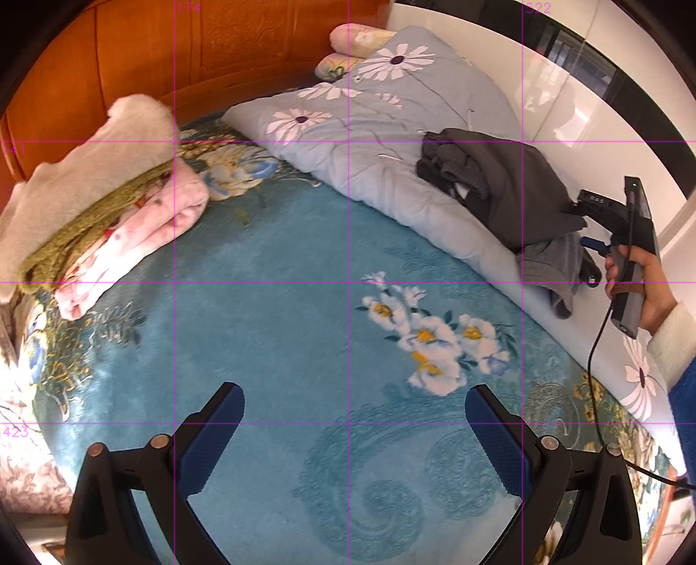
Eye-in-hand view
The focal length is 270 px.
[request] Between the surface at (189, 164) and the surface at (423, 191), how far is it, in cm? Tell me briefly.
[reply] Roughly 47.7 centimeters in a straight line.
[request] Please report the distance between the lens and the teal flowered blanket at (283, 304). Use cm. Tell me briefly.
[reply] 31.8 centimeters.
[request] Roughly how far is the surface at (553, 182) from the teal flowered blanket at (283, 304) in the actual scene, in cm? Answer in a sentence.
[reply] I'd say 47.8 centimeters.
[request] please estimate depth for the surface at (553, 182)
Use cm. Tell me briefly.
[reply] 32.3 centimeters.
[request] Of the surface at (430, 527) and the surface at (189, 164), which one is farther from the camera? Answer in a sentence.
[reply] The farther one is the surface at (189, 164).
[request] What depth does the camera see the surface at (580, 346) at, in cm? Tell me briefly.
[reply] Close to 33.3 centimeters.
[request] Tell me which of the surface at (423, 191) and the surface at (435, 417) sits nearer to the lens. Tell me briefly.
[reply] Closer: the surface at (435, 417)
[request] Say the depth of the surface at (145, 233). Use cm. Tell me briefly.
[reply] About 28.0 centimeters.
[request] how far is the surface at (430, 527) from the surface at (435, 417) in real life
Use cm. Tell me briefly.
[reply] Roughly 13.4 centimeters.
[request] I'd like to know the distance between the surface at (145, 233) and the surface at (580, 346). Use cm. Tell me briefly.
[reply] Somewhere around 70.7 centimeters.
